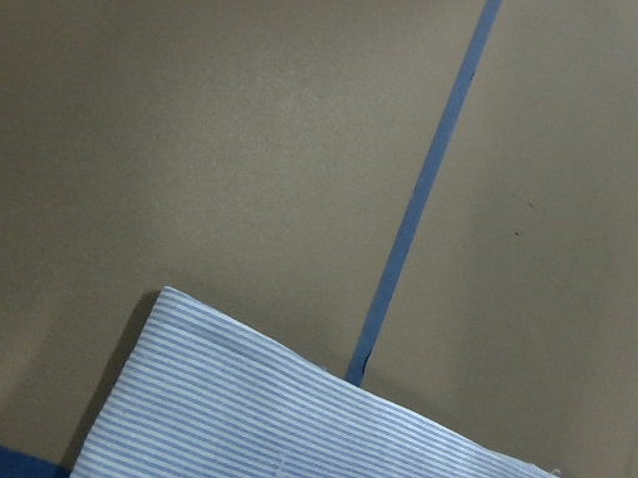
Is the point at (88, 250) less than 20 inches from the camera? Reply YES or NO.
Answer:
YES
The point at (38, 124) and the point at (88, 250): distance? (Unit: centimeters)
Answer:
4.2 centimeters
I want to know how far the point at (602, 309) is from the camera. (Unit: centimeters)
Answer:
37.5 centimeters
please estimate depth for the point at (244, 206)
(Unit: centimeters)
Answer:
22.3 centimeters
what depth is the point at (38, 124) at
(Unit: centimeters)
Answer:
18.0 centimeters
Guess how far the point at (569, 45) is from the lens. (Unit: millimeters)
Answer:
360 millimeters
